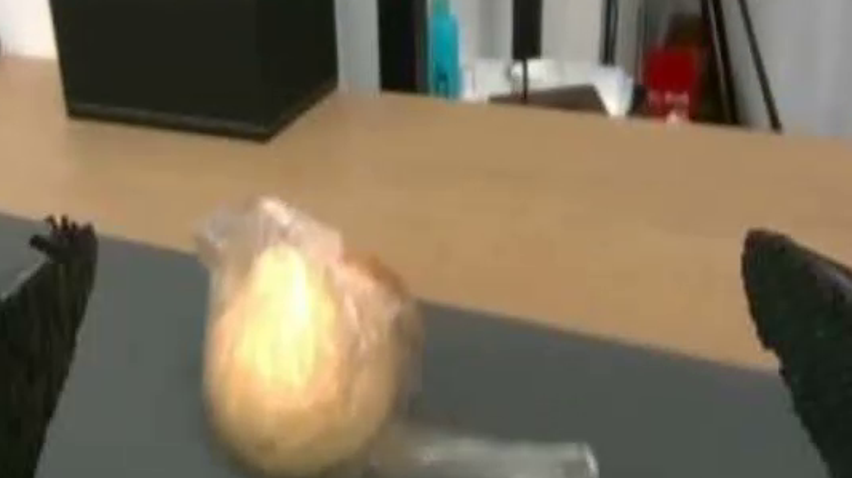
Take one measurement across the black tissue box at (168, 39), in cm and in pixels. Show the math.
Actual size ≈ 22.4 cm
Endpoints: (56, 39), (334, 39)
Apparent size = 334 − 56 = 278 px
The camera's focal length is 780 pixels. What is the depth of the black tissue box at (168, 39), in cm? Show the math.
Depth = focal length × actual size ÷ apparent size = 780 × 22.4 ÷ 278 = 62.8 cm
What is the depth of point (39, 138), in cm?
62.0
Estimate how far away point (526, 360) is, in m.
0.34
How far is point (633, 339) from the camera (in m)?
0.35
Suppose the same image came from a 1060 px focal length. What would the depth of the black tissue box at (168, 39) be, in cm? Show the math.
Depth = focal length × actual size ÷ apparent size = 1060 × 22.4 ÷ 278 = 85.4 cm
